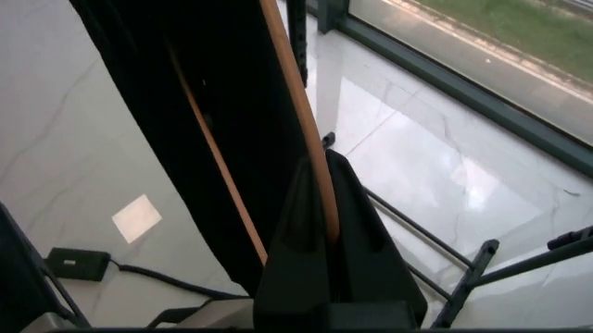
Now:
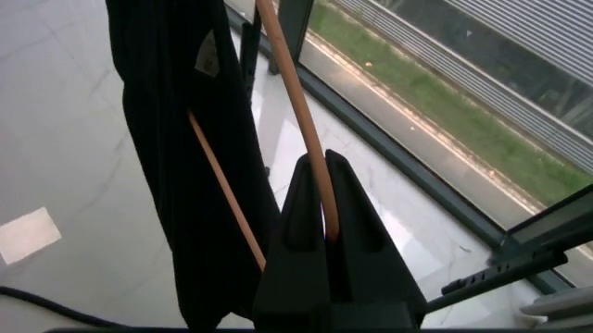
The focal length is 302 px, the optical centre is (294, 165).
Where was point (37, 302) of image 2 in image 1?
[155, 277]
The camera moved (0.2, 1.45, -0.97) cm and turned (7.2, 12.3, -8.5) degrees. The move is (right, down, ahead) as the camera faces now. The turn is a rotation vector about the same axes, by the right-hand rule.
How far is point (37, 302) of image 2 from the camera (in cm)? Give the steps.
Match in image 1: (155, 277)
Lens distortion: small
Without the rotation = (155, 277) rotated by (-7.2, -12.3, 8.5) degrees = (32, 311)
Disparity in y = 311 − 302 = 9 px, too small to triangulate
Depth by eye ≈ 75.0 cm
